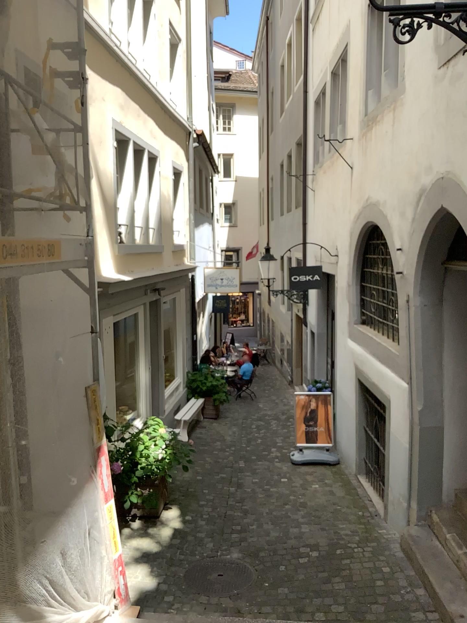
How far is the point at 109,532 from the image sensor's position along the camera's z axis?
414 cm

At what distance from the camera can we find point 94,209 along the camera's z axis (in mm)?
3887

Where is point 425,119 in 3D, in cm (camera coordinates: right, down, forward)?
(166, -165, 447)

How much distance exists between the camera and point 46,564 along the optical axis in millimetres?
2869

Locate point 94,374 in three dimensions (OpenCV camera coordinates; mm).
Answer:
(-1090, 508, 4023)

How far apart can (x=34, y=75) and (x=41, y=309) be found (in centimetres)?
127

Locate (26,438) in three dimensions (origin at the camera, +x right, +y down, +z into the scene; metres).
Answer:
(-1.06, 0.65, 2.62)

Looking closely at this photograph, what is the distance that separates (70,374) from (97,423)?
0.78m

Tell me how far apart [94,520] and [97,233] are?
83.5 inches

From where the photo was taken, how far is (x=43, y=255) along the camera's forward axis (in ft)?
9.46

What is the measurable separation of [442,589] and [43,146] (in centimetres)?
446

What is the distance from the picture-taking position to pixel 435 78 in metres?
4.24

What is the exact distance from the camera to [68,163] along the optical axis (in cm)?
322

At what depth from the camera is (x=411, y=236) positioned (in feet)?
15.6

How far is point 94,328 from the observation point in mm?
3998

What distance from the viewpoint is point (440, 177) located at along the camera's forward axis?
14.1 ft
